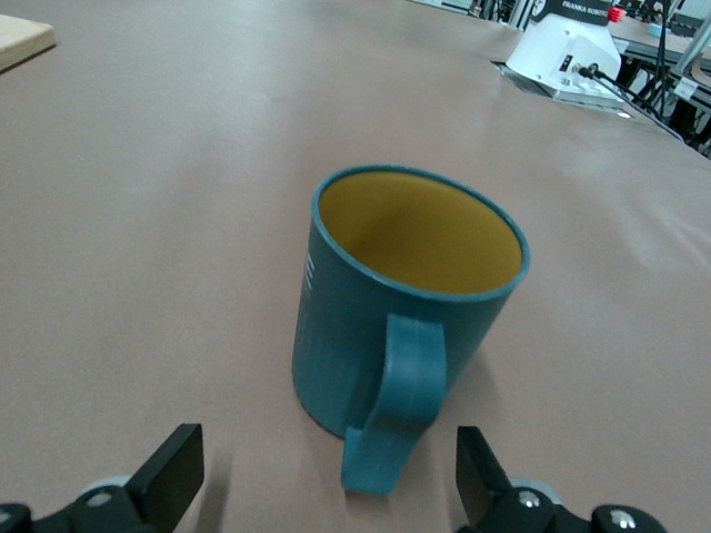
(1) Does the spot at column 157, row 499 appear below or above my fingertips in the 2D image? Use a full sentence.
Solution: The spot at column 157, row 499 appears below the fingertips in the 2D image.
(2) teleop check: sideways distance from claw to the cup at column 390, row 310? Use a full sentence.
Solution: The side offset from the fingertips to the cup at column 390, row 310 works out to 2.0 centimetres to the right.
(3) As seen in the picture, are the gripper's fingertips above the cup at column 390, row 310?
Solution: No.
